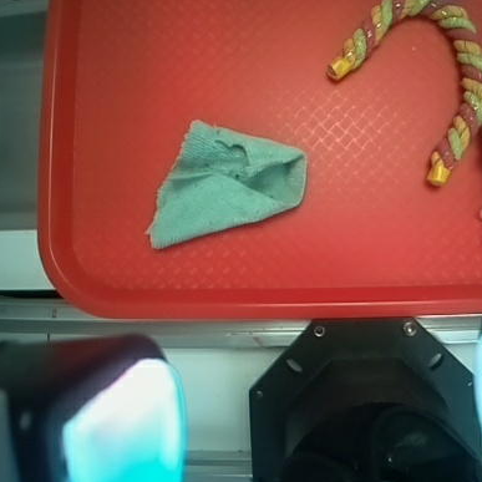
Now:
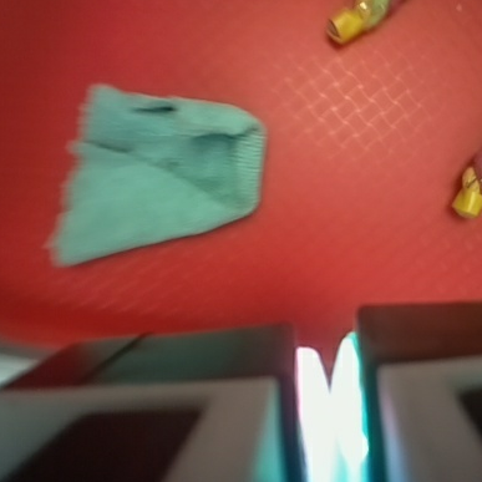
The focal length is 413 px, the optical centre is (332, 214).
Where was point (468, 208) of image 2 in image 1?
[438, 177]
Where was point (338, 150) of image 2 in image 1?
[343, 151]
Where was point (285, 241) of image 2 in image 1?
[314, 217]
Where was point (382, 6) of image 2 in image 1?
[362, 53]
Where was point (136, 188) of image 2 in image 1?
[208, 190]
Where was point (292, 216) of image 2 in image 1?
[317, 199]
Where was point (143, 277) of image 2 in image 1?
[215, 255]
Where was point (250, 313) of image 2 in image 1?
[294, 272]
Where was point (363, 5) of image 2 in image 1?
[349, 54]
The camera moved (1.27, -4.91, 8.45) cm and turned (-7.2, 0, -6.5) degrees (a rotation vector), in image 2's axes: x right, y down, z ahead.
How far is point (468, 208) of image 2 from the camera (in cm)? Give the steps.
In image 1: (438, 177)
Lens distortion: small
Corrected for the turn = (438, 177) rotated by (7.2, 0, 6.5) degrees = (446, 137)
Shift in y = 137 - 208 = -71 px
Pixels from centre = 137 - 214 = -77 px
Depth = (focal length * move down - pixels from centre * move ahead) / shift = (413 * (-4.91) - (-77) * 8.45) / (-71) = (-2027.83 - (-650.65)) / (-71) = -1377.18 / (-71) = 19.4 cm
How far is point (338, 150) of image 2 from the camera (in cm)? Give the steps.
In image 1: (343, 151)
Lens distortion: small
Corrected for the turn = (343, 151) rotated by (7.2, 0, 6.5) degrees = (354, 98)
Shift in y = 98 - 150 = -52 px
Pixels from centre = 98 - 214 = -116 px
Depth = (focal length * move down - pixels from centre * move ahead) / shift = (413 * (-4.91) - (-116) * 8.45) / (-52) = (-2027.83 - (-980.2)) / (-52) = -1047.63 / (-52) = 20.1 cm
